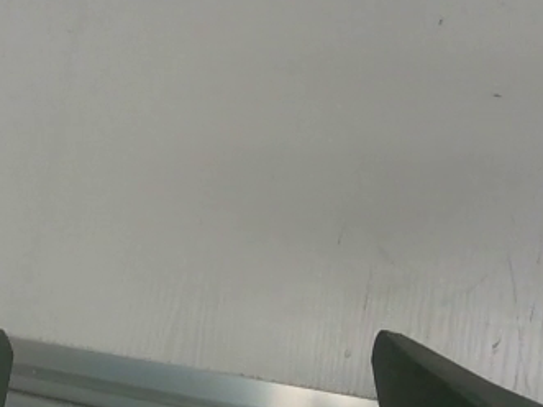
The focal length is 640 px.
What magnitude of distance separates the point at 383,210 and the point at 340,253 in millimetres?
35

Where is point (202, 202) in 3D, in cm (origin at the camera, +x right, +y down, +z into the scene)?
(-4.5, 0.0, 41.3)

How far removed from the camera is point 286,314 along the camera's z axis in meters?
0.383

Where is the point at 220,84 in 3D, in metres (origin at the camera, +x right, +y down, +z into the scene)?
(-0.035, -0.078, 0.432)

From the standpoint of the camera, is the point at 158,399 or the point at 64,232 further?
the point at 64,232

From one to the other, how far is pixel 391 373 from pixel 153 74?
1.148 ft

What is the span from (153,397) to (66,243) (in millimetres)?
122

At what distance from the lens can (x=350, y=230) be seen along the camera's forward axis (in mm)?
388

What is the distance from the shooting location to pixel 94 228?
1.392ft

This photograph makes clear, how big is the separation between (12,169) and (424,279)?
293 millimetres

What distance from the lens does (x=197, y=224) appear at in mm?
410

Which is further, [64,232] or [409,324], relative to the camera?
[64,232]

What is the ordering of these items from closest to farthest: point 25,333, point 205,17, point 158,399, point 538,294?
point 538,294
point 158,399
point 25,333
point 205,17

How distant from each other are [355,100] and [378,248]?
0.307 ft

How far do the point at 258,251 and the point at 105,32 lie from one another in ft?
0.658

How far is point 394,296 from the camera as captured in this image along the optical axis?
1.224 feet

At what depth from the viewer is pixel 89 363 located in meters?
0.401

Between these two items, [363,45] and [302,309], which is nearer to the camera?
[302,309]

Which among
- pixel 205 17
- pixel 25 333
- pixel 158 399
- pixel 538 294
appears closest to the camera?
pixel 538 294

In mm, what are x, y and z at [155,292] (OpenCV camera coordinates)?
(-75, 57, 403)

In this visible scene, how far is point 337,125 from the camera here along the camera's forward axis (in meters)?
0.407

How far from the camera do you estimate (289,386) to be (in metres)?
0.371

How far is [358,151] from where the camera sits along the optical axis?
0.400m
